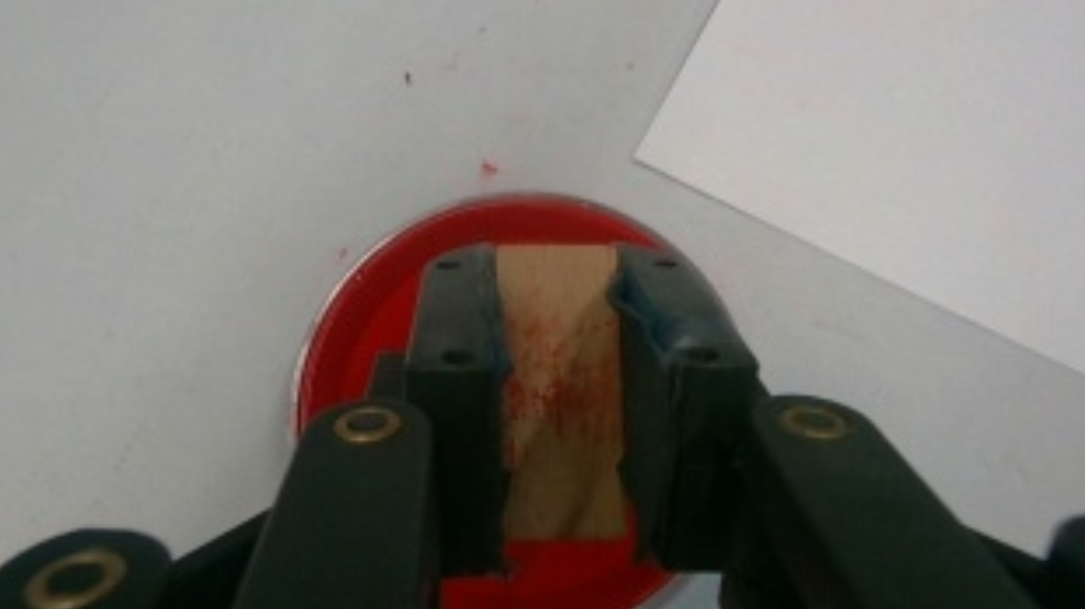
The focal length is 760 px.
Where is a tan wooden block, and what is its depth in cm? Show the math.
Position in the image: (561, 379)
Opposite edges: (560, 245), (569, 542)
Size in the image = sqrt((569 - 560)^2 + (542 - 245)^2) = 297 px
Physical size: about 4.2 cm
Distance = focal length * physical size / size in the image = 760 * 4.2 / 297 = 10.7 cm
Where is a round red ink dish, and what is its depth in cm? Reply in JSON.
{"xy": [355, 351], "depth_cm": 13.6}
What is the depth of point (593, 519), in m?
0.105
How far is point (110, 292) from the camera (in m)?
0.156
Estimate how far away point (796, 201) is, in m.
0.149
